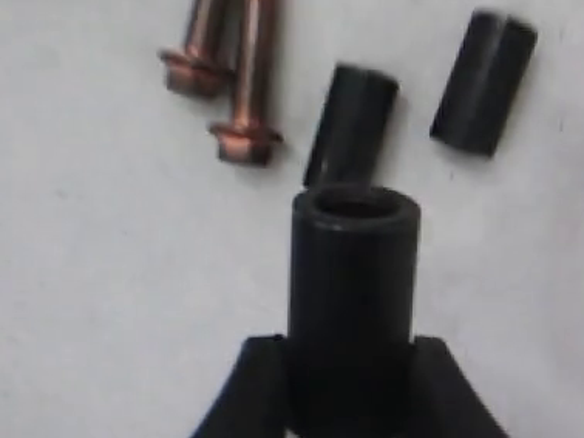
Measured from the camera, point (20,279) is 23 centimeters away.
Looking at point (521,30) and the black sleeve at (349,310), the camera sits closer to the black sleeve at (349,310).
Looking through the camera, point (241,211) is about 22 centimeters away.
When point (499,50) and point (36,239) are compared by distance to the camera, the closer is point (499,50).
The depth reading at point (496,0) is 20 centimeters.
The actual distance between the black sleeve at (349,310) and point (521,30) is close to 12 centimeters.
